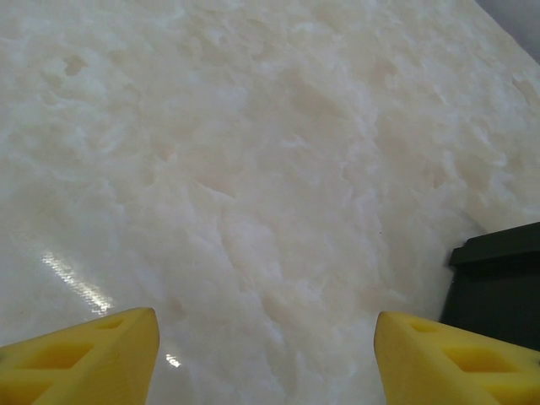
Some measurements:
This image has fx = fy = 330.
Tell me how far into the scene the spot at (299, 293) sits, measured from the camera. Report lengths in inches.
7 in

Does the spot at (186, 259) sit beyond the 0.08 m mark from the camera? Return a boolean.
true

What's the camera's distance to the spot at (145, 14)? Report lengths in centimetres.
21 cm

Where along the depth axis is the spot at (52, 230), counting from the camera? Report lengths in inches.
6 in

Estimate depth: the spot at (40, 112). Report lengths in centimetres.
17 cm

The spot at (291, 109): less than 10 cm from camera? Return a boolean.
false

